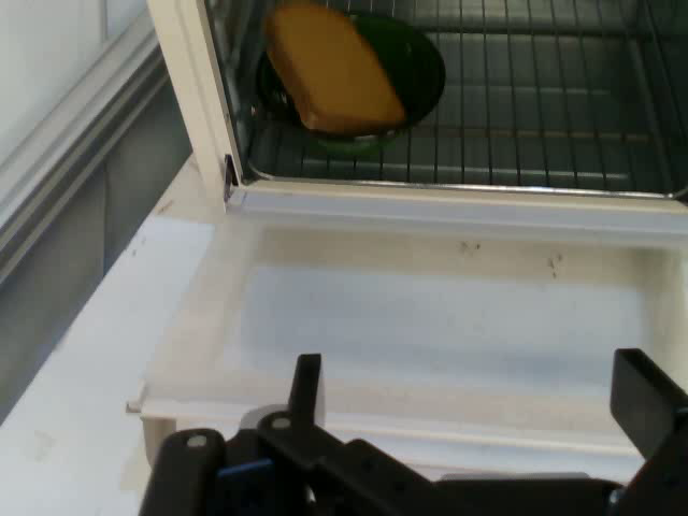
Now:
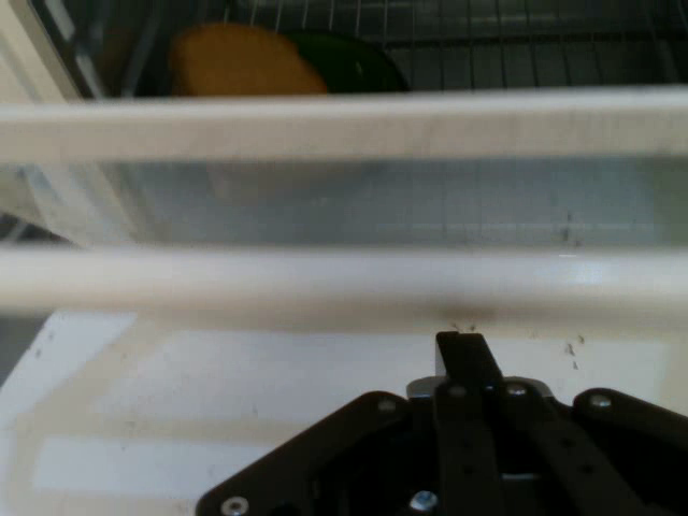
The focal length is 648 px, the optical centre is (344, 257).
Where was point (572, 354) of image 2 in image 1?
[552, 266]
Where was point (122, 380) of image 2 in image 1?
[208, 274]
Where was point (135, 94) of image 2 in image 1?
[242, 50]
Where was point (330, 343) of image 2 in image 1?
[370, 255]
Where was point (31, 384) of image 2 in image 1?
[135, 275]
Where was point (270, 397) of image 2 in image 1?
[325, 291]
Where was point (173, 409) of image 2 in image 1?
[250, 296]
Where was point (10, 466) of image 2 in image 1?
[124, 332]
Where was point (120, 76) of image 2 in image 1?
[234, 36]
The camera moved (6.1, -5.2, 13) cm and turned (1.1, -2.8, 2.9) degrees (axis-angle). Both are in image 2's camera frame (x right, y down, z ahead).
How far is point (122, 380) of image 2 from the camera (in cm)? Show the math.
Same point in image 1: (208, 274)
Lens distortion: small
With the camera's turn undone = (208, 274) rotated by (-1.1, 2.8, -2.9) degrees = (242, 292)
Disparity in x = 242 − 122 = 120 px
Pixels from centre = 242 − 344 = -102 px
Depth = (focal length × move right − pixels from centre × move ahead) ÷ disparity = (648 × 6.1 − (-102) × 13) ÷ 120 = (3952.8 − (-1326)) ÷ 120 = 5278.8 ÷ 120 = 44.0 cm
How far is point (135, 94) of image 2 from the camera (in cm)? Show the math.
Same point in image 1: (242, 50)
Lens distortion: small
With the camera's turn undone = (242, 50) rotated by (-1.1, 2.8, -2.9) degrees = (265, 70)
Disparity in x = 265 − 135 = 130 px
Pixels from centre = 265 − 344 = -79 px
Depth = (focal length × move right − pixels from centre × move ahead) ÷ disparity = (648 × 6.1 − (-79) × 13) ÷ 130 = (3952.8 − (-1027)) ÷ 130 = 4979.8 ÷ 130 = 38.3 cm
